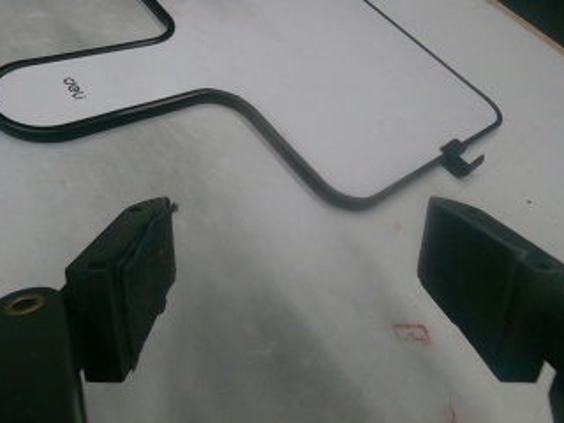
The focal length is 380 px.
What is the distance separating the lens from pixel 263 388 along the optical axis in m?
0.108

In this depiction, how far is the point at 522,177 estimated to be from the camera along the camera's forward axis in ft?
0.709

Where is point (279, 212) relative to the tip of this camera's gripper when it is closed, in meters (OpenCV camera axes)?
(-0.006, -0.006, 0.034)

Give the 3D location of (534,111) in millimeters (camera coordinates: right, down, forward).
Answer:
(174, -69, 270)

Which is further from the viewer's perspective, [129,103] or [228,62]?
[228,62]

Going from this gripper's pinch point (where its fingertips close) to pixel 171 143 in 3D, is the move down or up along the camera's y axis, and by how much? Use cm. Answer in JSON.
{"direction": "up", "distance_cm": 3.3}

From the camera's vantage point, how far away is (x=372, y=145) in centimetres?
18.3

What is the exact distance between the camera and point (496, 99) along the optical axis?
26.1 centimetres

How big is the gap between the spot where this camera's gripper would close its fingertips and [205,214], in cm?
3.9

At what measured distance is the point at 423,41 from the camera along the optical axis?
0.918 feet

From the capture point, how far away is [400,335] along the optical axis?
0.436 feet

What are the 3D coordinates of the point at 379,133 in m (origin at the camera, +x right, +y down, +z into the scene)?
(0.048, -0.039, 0.190)

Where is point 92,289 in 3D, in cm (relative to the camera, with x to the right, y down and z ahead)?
(-3.2, 1.3, 6.4)

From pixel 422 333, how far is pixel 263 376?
6.0 cm

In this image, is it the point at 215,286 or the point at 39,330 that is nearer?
the point at 39,330

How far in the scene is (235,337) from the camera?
0.374 feet

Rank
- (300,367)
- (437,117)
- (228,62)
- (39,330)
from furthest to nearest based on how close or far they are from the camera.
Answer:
(437,117) → (228,62) → (300,367) → (39,330)

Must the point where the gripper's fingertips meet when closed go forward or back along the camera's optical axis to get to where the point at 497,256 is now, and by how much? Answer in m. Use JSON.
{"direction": "back", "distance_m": 0.037}

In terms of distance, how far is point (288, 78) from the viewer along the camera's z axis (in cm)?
19.3

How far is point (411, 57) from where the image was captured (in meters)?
0.250

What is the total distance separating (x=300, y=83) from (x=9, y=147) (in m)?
0.129

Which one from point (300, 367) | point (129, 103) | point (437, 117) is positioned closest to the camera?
point (300, 367)

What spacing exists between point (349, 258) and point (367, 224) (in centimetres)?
2.0

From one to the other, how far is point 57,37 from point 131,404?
0.155m

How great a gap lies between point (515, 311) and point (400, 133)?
0.451 ft

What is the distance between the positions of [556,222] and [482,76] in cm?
12.7

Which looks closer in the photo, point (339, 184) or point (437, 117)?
point (339, 184)
